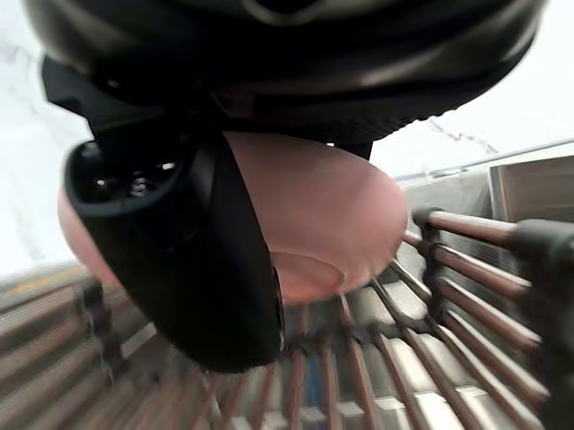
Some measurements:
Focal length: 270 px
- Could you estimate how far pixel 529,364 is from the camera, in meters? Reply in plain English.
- Close to 0.073 metres.
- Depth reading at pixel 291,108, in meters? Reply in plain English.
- Pixel 291,108 sits about 0.063 metres away.
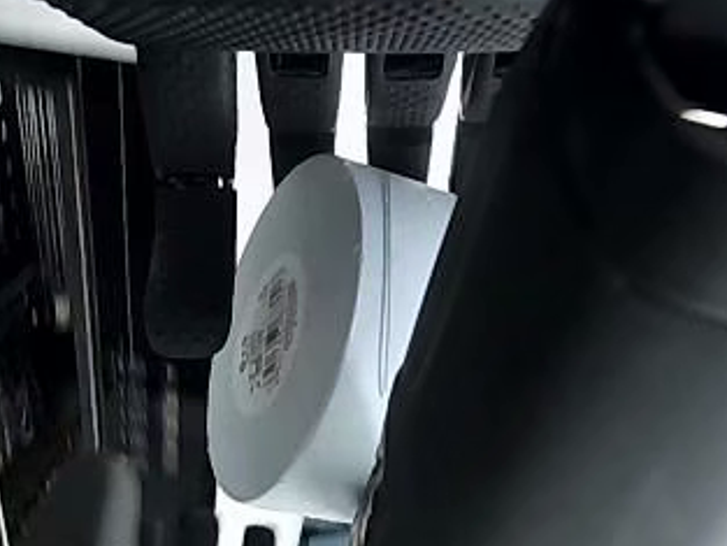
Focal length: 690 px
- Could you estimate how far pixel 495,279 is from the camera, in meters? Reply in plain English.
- Close to 0.049 metres.
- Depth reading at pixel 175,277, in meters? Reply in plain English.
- Pixel 175,277 sits about 0.132 metres away.
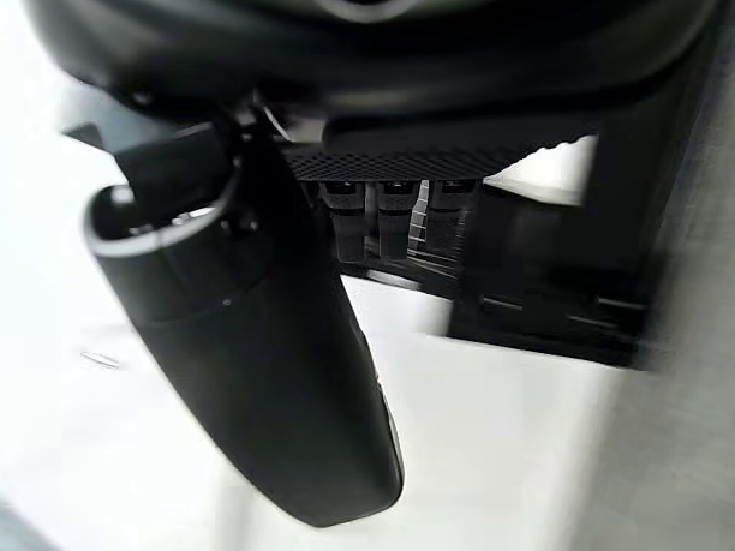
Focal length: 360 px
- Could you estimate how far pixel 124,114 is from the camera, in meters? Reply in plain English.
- Close to 0.048 metres.
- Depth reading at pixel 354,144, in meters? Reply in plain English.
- Pixel 354,144 sits about 0.058 metres away.
